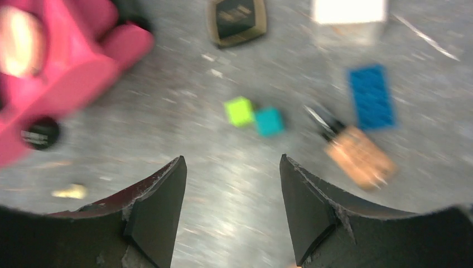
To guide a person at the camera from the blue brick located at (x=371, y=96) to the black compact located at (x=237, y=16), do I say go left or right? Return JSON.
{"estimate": "left"}
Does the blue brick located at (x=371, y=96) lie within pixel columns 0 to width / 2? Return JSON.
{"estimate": "no"}
